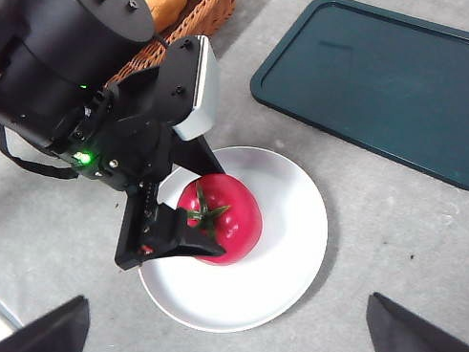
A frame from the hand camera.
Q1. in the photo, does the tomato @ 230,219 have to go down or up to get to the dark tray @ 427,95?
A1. up

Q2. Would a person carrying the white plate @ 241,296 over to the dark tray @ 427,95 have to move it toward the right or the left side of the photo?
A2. right

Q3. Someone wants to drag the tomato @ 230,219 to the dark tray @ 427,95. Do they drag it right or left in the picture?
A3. right

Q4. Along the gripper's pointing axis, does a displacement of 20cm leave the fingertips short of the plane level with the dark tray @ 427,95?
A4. yes

